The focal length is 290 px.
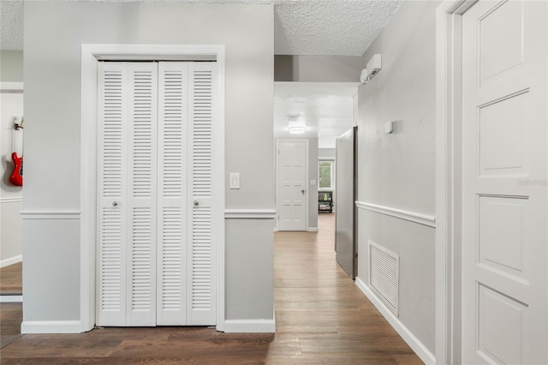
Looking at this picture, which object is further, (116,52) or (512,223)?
(116,52)

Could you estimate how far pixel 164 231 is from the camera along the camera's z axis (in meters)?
2.22

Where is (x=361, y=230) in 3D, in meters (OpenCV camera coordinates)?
(0.95, 0.51, 3.12)

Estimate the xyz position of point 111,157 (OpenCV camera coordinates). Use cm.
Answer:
(-124, -19, 221)

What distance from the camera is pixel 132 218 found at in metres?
2.21

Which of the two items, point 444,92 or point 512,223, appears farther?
point 444,92

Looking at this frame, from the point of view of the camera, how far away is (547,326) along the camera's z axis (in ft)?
3.67

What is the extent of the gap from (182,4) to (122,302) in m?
2.28

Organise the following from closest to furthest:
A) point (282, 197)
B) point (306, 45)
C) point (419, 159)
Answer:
point (419, 159)
point (306, 45)
point (282, 197)

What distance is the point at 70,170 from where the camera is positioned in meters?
2.16

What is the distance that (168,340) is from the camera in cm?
205

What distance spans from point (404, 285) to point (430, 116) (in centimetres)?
124

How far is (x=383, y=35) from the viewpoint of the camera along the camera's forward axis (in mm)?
2533

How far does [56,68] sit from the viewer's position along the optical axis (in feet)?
7.07

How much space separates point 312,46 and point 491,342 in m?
2.71

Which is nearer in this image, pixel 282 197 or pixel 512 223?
pixel 512 223

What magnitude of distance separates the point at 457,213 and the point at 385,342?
109cm

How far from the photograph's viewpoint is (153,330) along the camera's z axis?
7.16ft

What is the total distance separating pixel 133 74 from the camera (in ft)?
7.26

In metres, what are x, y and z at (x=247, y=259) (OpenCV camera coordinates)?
(-0.20, 0.58, 2.18)

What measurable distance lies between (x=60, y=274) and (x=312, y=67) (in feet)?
9.82

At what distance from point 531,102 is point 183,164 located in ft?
6.69

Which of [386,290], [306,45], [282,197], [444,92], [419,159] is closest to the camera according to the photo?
[444,92]
